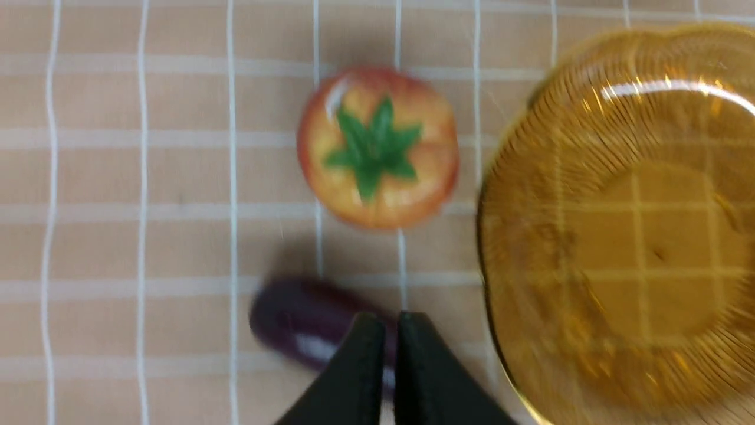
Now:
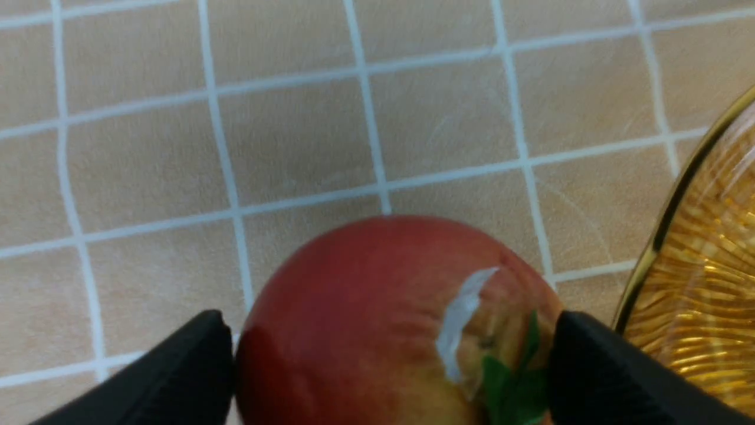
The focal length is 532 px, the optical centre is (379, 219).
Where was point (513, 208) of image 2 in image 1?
[462, 116]
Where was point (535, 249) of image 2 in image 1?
[471, 140]
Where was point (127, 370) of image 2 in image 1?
on the gripper
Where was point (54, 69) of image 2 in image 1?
out of view
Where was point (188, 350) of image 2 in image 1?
on the gripper
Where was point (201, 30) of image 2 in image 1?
out of view
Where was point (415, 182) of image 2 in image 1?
hidden
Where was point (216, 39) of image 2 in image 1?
out of view
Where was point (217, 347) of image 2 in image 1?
on the gripper
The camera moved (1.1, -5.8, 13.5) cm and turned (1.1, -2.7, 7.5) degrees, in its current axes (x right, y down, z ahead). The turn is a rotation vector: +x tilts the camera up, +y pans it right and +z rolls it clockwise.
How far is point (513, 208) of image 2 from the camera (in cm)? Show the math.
In image 1: (462, 116)
Lens distortion: small
With the camera's turn undone = (462, 116) rotated by (-1.1, 2.7, -7.5) degrees = (474, 114)
Parallax in y = 114 - 208 = -94 px
Pixels from centre = 114 - 219 = -105 px
Depth = (focal length × move down - pixels from centre × move ahead) / parallax = (532 × (-5.8) - (-105) × 13.5) / (-94) = (-3085.6 - (-1417.5)) / (-94) = -1668.1 / (-94) = 17.7 cm
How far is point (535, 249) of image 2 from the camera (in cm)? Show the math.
In image 1: (471, 140)
Lens distortion: small
With the camera's turn undone = (471, 140) rotated by (-1.1, 2.7, -7.5) degrees = (486, 137)
Parallax in y = 137 - 249 = -112 px
Pixels from centre = 137 - 219 = -82 px
Depth = (focal length × move down - pixels from centre × move ahead) / parallax = (532 × (-5.8) - (-82) × 13.5) / (-112) = (-3085.6 - (-1107)) / (-112) = -1978.6 / (-112) = 17.7 cm
